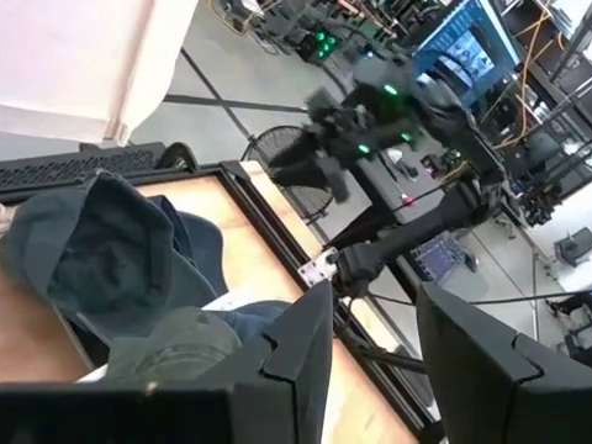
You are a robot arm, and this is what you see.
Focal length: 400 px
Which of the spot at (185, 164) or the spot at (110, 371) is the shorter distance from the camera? the spot at (110, 371)
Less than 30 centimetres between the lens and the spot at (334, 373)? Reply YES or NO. NO
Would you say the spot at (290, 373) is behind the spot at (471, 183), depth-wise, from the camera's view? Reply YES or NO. NO
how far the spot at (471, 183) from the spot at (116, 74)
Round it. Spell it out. sixty-two centimetres
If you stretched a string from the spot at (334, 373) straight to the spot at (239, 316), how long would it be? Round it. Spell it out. forty-three centimetres
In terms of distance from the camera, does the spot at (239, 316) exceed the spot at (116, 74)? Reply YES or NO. YES
